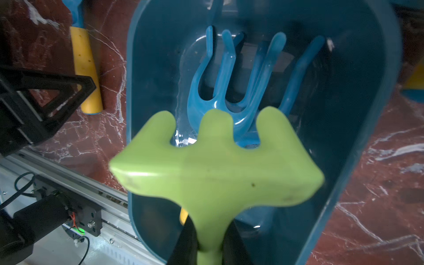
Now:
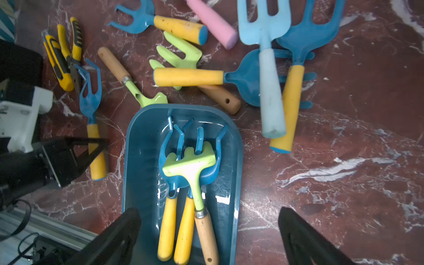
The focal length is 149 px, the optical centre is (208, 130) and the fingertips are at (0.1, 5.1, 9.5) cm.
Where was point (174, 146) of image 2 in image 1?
[209, 82]
